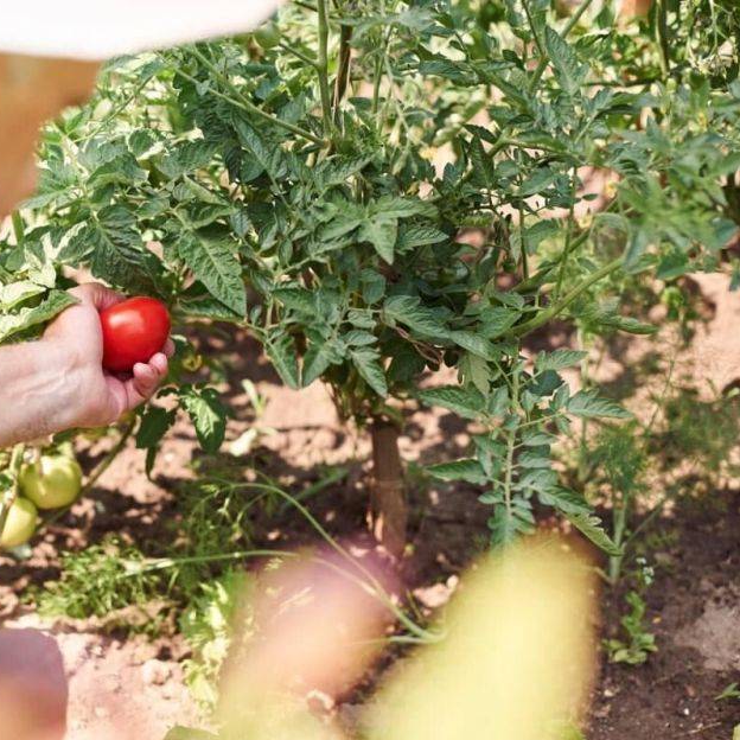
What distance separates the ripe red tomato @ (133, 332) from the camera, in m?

Around 1.576 meters.

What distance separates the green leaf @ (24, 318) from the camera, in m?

Around 1.571 meters.

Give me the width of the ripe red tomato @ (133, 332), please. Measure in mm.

It's about 69 millimeters across.

